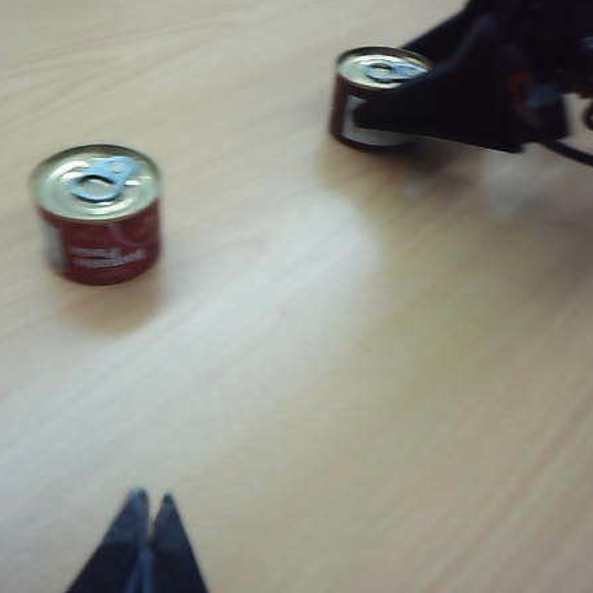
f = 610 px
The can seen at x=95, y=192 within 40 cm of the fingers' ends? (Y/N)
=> Y
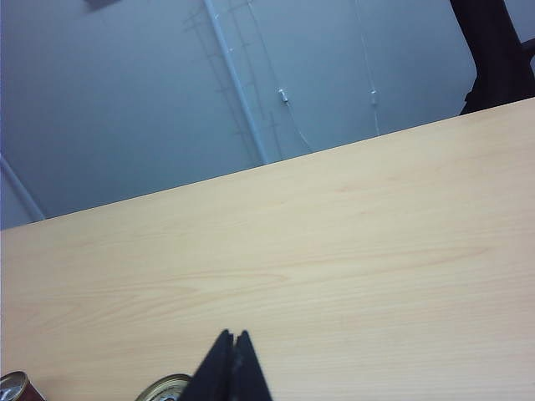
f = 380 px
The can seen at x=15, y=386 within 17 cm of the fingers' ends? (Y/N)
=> N
